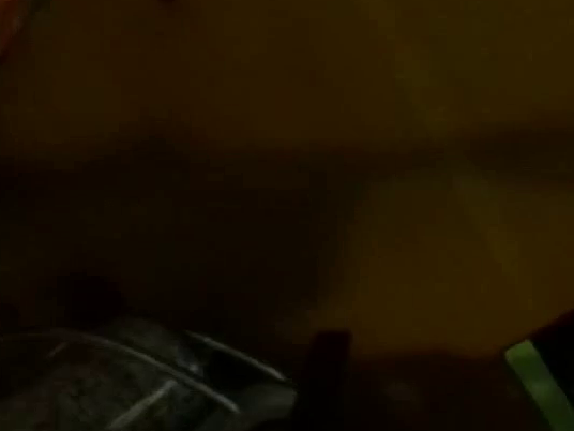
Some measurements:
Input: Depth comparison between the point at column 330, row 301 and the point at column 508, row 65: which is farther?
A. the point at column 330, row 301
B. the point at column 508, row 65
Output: A. the point at column 330, row 301
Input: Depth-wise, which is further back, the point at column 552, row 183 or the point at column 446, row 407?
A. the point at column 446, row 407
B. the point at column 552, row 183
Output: A. the point at column 446, row 407
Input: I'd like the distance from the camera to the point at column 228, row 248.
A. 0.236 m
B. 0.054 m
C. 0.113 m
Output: A. 0.236 m
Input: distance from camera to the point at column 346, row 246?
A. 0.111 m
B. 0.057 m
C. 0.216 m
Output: C. 0.216 m
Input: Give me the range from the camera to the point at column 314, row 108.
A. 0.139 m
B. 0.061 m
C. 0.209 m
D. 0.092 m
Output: C. 0.209 m
